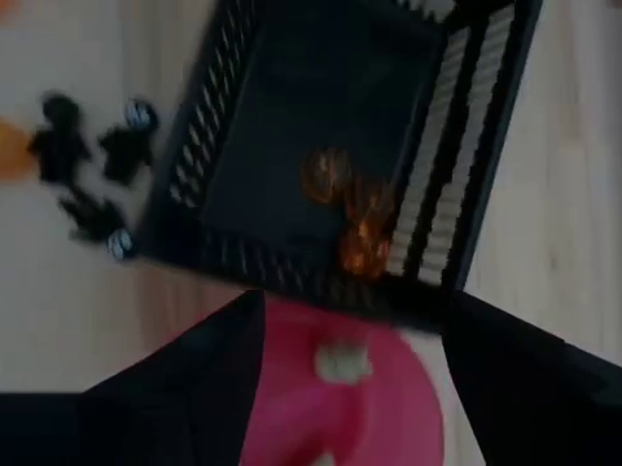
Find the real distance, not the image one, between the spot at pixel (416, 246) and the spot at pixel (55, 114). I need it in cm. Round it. 15 centimetres
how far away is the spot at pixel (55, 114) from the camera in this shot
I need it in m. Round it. 0.16 metres
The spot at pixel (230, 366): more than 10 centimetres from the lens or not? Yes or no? No
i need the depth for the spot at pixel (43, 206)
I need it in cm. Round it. 17 centimetres
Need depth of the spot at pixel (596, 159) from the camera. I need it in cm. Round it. 23 centimetres
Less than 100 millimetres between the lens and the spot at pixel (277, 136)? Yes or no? No
